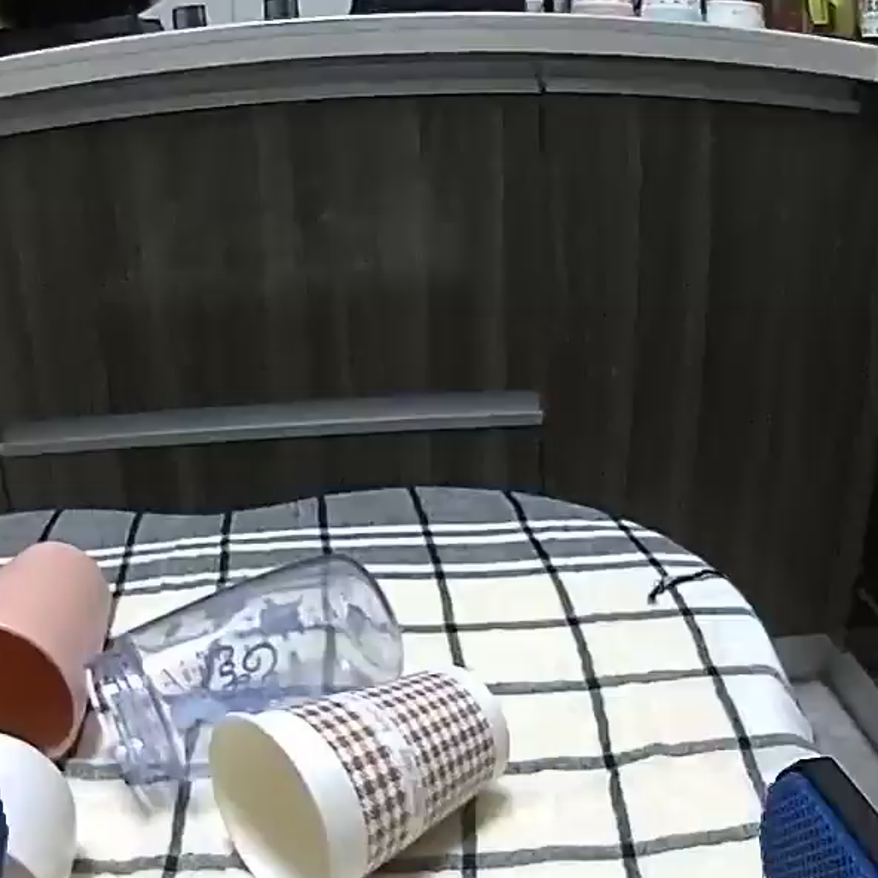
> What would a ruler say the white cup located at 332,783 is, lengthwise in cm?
About 10.5 cm.
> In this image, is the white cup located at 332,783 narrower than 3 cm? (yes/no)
No.
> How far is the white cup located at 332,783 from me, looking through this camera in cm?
About 27.5 cm.
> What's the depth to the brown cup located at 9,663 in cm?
About 36.0 cm.
